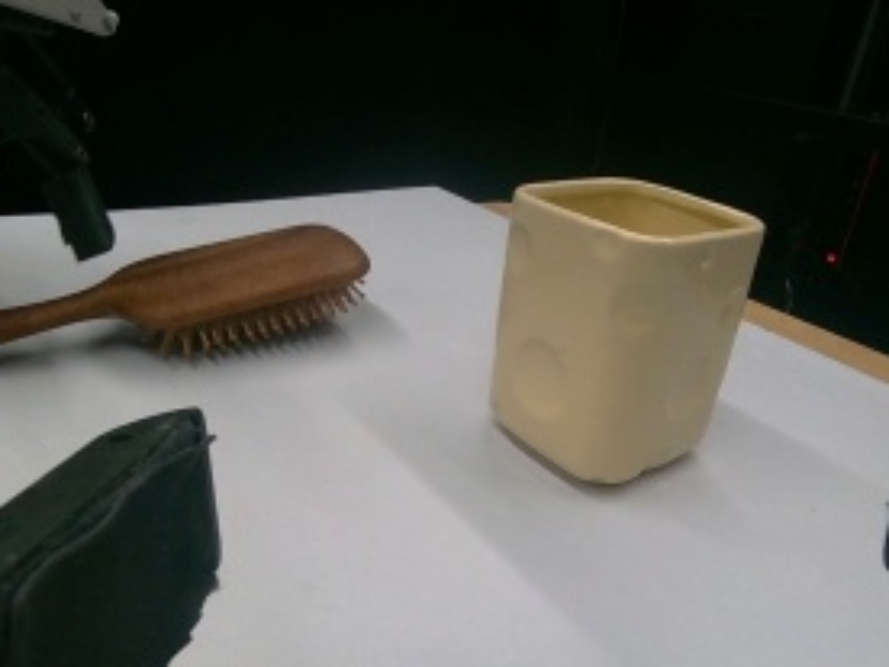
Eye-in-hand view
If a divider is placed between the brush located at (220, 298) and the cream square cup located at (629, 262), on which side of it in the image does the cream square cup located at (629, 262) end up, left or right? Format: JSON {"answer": "right"}
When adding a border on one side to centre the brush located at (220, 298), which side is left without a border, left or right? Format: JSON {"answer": "right"}
